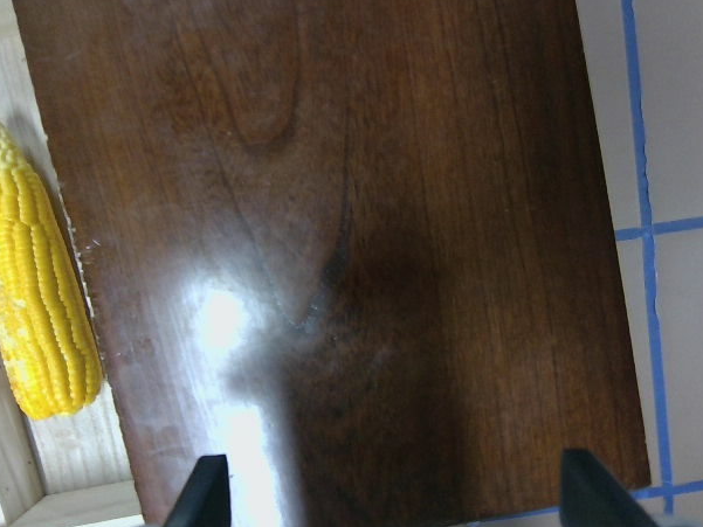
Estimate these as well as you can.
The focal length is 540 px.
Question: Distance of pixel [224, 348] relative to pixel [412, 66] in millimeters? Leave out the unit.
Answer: 159

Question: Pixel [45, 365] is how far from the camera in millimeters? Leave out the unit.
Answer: 331

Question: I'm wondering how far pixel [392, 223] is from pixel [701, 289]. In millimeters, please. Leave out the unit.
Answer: 361

